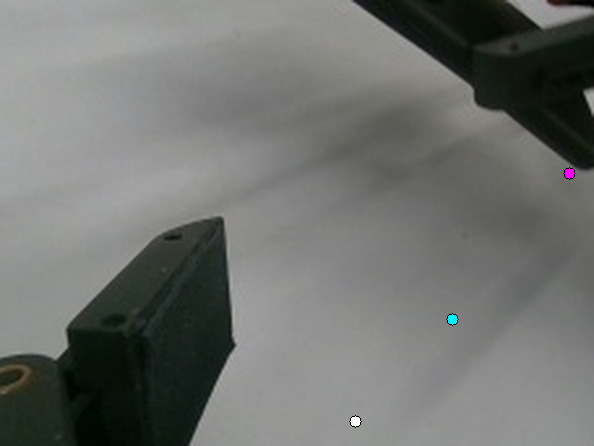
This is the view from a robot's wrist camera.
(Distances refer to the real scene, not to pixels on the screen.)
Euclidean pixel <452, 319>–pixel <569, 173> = 16.5 centimeters
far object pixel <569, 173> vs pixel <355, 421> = pixel <569, 173>
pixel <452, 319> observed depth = 23.9 centimeters
